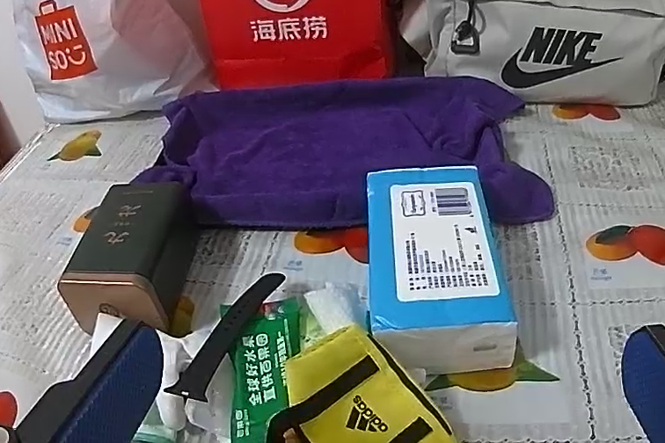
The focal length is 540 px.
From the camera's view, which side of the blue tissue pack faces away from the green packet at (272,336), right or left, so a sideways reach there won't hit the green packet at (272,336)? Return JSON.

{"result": "right"}

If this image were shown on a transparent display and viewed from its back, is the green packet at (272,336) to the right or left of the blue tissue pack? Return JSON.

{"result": "right"}

